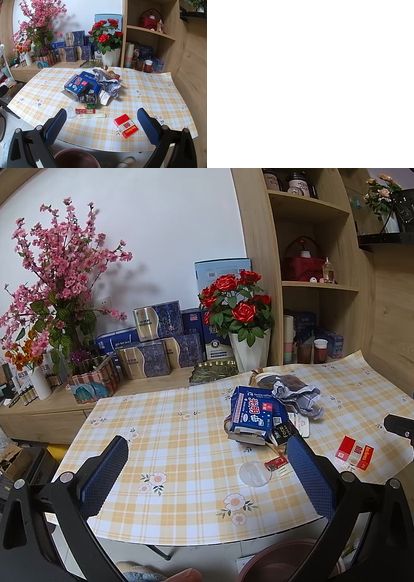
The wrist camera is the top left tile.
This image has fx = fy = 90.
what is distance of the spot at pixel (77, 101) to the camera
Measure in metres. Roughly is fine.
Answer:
About 0.42m from the camera.
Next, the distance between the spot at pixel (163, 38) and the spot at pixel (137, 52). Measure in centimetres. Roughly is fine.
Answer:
It's about 32cm.
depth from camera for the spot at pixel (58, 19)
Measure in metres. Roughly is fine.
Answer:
I'd estimate 0.78m.
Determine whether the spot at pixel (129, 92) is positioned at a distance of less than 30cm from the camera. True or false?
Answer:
false
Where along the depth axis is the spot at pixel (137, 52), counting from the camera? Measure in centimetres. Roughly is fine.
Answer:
I'd say 77cm.
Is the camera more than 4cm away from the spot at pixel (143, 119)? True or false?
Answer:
true
